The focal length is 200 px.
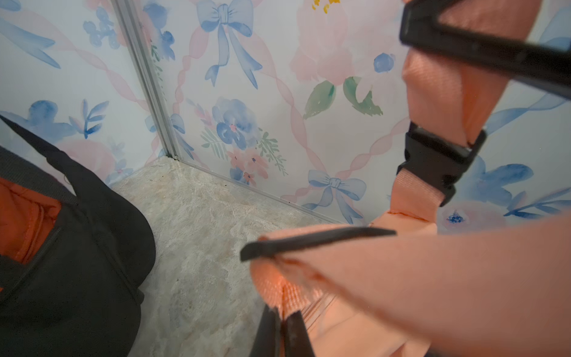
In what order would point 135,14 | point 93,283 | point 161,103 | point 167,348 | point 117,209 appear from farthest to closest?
point 161,103 > point 135,14 > point 117,209 > point 167,348 > point 93,283

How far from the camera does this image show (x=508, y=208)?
382 mm

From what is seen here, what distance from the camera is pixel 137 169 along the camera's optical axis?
0.648 metres

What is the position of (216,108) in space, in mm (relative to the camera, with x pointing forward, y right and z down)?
(559, -188, -178)

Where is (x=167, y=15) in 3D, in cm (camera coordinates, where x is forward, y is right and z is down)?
(47.5, -27.4, -35.2)

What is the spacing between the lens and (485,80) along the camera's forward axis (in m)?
0.097

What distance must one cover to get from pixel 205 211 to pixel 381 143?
1.420ft

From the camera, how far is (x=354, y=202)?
0.525 metres

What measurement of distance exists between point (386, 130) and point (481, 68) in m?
0.321

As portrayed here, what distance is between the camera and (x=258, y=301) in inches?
14.39

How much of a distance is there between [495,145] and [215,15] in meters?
0.562

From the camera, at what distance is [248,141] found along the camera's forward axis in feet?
1.875

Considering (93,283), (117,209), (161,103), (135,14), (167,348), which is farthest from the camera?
(161,103)

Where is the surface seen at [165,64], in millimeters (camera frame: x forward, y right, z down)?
(553, -326, -290)

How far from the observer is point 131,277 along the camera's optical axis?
0.345m

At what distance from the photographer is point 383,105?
375mm

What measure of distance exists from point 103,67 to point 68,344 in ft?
1.813

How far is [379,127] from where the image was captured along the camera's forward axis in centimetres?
39.8

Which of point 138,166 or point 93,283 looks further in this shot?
point 138,166

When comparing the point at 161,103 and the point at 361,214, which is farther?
the point at 161,103

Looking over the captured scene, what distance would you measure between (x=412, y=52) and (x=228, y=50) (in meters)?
0.443

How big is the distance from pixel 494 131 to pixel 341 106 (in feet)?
0.794

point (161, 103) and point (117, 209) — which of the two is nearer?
point (117, 209)
